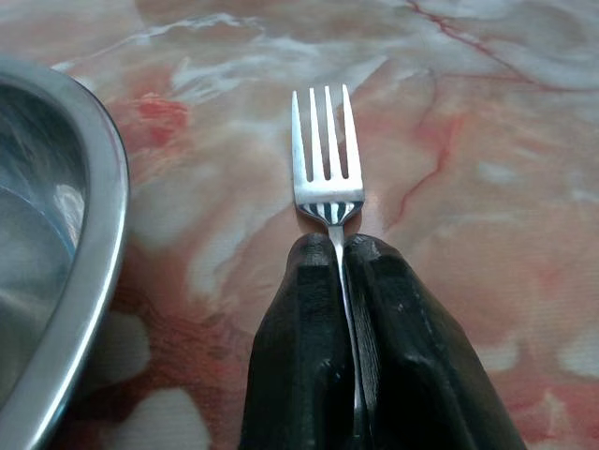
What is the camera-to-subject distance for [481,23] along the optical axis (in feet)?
0.721

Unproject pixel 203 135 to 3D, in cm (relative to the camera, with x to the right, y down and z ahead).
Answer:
(-4.1, -3.7, 16.1)

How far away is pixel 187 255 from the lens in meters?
0.120

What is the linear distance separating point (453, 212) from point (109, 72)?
0.618 ft

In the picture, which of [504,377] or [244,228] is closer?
[504,377]

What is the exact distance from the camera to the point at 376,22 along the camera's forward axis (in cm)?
22.7

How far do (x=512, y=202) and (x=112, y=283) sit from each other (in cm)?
12.3

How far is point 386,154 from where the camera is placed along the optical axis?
14.6 centimetres

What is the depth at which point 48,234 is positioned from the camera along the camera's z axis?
0.123 metres

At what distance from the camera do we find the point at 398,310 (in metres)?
0.065

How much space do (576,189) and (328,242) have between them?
92mm

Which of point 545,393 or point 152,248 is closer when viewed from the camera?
point 545,393

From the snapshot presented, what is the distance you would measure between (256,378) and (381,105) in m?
0.140

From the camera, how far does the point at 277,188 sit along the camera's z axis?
137 mm

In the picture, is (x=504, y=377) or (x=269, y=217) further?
(x=269, y=217)

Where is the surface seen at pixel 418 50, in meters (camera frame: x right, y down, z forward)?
(0.064, -0.093, 0.202)

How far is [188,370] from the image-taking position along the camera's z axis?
97mm

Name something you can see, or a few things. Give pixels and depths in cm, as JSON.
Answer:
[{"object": "steel fork", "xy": [328, 191], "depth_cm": 13.3}]
